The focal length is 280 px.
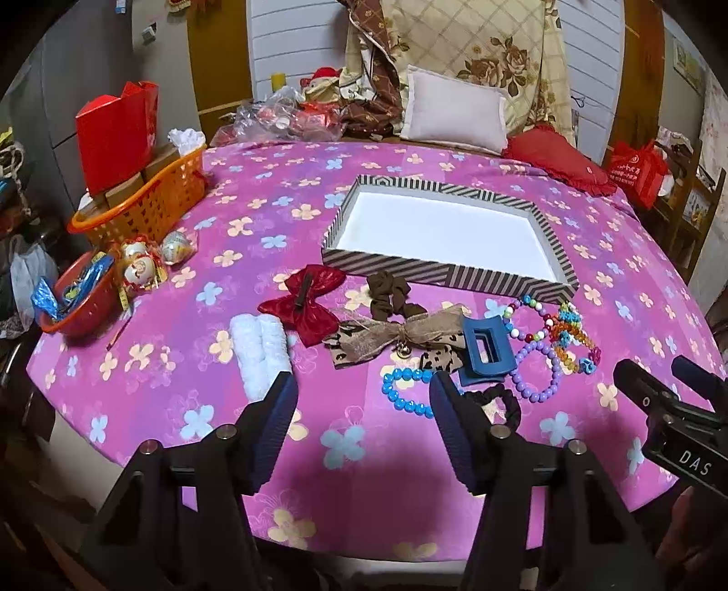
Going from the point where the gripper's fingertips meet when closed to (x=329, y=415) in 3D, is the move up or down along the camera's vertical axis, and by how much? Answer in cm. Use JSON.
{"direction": "down", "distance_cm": 5.8}

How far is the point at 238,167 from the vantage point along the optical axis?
59.8 centimetres

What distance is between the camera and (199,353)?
259 mm

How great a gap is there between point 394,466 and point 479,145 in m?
1.012

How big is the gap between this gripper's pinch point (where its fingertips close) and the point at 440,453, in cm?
12.5

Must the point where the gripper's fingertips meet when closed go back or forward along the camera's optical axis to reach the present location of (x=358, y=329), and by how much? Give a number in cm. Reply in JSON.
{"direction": "forward", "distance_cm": 11.6}

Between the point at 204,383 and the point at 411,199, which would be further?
the point at 411,199

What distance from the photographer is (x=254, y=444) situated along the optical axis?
0.228 feet

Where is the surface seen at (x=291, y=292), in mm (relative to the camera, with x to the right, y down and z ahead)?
(-84, -15, 318)

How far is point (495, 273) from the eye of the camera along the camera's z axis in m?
0.290

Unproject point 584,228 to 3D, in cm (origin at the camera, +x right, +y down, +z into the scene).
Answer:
(47.5, -16.7, 45.0)

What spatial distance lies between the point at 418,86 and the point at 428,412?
1.127 m

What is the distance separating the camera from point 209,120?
102.1 centimetres

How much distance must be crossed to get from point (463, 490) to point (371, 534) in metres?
0.079

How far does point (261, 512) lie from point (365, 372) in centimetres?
15.6

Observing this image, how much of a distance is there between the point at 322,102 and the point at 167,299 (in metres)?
0.949

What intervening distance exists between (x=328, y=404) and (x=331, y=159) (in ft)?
1.800

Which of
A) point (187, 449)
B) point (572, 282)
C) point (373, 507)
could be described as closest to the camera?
point (187, 449)

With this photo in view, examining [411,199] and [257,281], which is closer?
[257,281]

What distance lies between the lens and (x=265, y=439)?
7.6 cm

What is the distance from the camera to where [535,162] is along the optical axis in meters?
0.679

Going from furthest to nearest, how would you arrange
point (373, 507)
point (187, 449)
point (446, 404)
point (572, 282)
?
point (572, 282) > point (373, 507) > point (446, 404) > point (187, 449)

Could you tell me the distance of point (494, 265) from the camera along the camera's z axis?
1.151 ft

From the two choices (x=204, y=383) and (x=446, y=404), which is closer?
(x=446, y=404)

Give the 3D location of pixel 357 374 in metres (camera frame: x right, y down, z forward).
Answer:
(-0.006, 0.063, 0.249)

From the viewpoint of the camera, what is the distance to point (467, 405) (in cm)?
8.8

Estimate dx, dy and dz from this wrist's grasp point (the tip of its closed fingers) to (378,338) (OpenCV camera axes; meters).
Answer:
(0.013, -0.006, 0.117)
